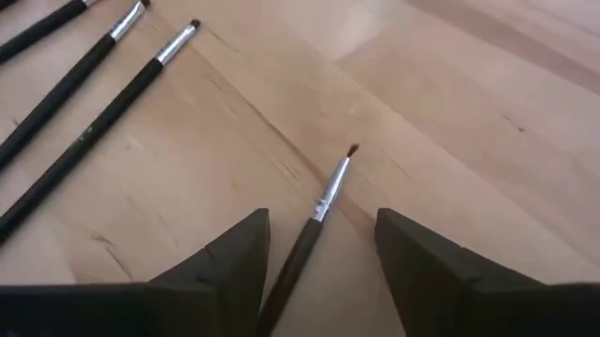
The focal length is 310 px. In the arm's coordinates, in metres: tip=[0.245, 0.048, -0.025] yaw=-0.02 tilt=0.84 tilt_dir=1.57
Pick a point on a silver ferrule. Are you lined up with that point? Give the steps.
Silver ferrule: at (330, 195)
Going straight down, the gripper lands at: (326, 221)
Error right in the image ≈ 0.002 m
Error up in the image ≈ 0.010 m
Image right, in the arm's axes = (cos(yaw), sin(yaw)) = (cos(-0.02), sin(-0.02)) = (1.000, -0.020)
Image up, in the arm's axes = (-sin(yaw), cos(yaw)) = (0.020, 1.000)
Move = error right * image right + error up * image up = 0.002 * (1.000, -0.020) + 0.010 * (0.020, 1.000) = (0.002, 0.010) m
New position = tip + move = (0.245, 0.048) + (0.002, 0.010) = (0.247, 0.058) m
Length of the move = sqrt(0.002^2 + 0.010^2) = 0.010 m
Lined up (within 0.02 m)? 0.010 < 0.02, so yes
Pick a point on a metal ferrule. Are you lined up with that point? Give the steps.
Metal ferrule: at (172, 48)
Going straight down, the gripper lands at: (326, 221)
Error right in the image ≈ -0.072 m
Error up in the image ≈ 0.088 m
Image right, in the arm's axes = (cos(yaw), sin(yaw)) = (cos(-0.02), sin(-0.02)) = (1.000, -0.020)
Image up, in the arm's axes = (-sin(yaw), cos(yaw)) = (0.020, 1.000)
Move = error right * image right + error up * image up = -0.072 * (1.000, -0.020) + 0.088 * (0.020, 1.000) = (-0.070, 0.089) m
New position = tip + move = (0.245, 0.048) + (-0.070, 0.089) = (0.175, 0.137) m
Length of the move = sqrt((-0.070)^2 + 0.089^2) = 0.113 m
Lined up (within 0.02 m)? 0.113 >= 0.02, so no
